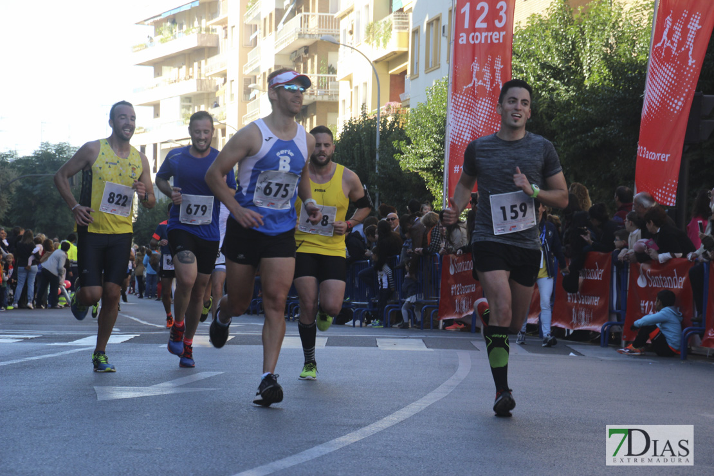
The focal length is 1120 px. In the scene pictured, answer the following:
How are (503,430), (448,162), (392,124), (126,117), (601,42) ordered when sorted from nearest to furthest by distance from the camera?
(503,430) → (126,117) → (448,162) → (601,42) → (392,124)

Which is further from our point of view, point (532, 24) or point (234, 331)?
point (532, 24)

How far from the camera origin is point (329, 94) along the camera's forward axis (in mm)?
67875

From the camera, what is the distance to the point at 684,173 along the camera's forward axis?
12906mm

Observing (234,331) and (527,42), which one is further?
(527,42)

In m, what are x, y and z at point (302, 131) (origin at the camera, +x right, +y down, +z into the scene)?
(-0.35, -0.68, 7.21)

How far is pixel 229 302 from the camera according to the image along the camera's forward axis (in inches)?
296

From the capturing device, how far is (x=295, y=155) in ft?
23.2

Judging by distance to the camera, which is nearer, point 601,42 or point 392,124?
point 601,42

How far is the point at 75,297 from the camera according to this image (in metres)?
9.37

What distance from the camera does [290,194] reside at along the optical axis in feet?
23.2

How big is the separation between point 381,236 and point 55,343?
8003 millimetres

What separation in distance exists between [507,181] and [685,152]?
6525 mm

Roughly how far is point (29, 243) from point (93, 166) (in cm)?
2056

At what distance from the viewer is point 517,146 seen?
712cm

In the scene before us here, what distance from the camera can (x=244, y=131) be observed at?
6941 mm

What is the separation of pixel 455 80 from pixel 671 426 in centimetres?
1392

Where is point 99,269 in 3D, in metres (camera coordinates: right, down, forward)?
(-2.04, 0.25, 8.86)

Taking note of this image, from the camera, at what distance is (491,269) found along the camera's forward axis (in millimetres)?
6957

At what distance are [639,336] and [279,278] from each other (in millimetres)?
6667

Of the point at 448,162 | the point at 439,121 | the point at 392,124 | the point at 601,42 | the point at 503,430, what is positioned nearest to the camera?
the point at 503,430

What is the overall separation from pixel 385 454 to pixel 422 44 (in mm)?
42070

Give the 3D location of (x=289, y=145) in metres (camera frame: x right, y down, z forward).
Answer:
(-0.42, -0.58, 7.06)
